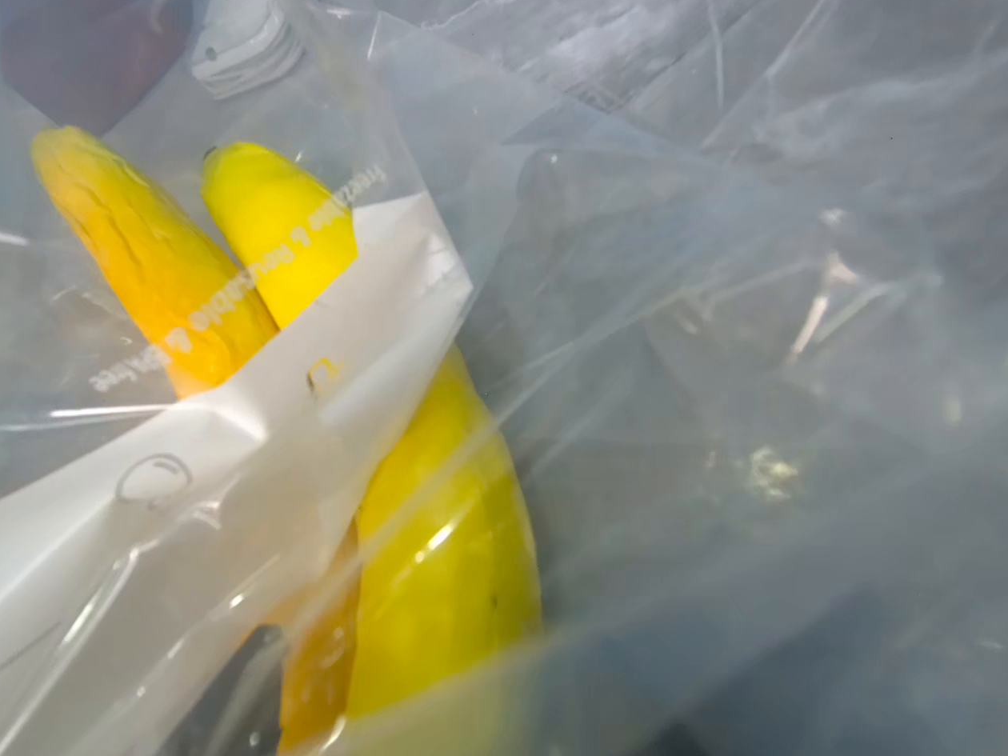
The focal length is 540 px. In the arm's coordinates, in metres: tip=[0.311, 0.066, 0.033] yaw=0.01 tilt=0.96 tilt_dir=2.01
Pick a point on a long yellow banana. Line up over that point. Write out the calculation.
Long yellow banana: at (449, 601)
Spot straight below the gripper: (492, 643)
Gap right in the picture ≈ 0.005 m (measured parallel to the ground, though from here the point appears left of the landing spot)
Gap up in the picture ≈ 0.008 m
Picture right, in the arm's axes = (cos(yaw), sin(yaw)) = (cos(0.01), sin(0.01)) = (1.000, 0.010)
Picture up, in the arm's axes = (-sin(yaw), cos(yaw)) = (-0.010, 1.000)
Move = gap right × picture right + gap up × picture up = 0.005 × (1.000, 0.010) + 0.008 × (-0.010, 1.000) = (0.005, 0.008) m
Target = tip + move = (0.311, 0.066) + (0.005, 0.008) = (0.316, 0.074) m
Distance to move = √(0.005² + 0.008²) = 0.009 m
Lined up before the move (within 0.02 m)? 0.009 < 0.02, so yes
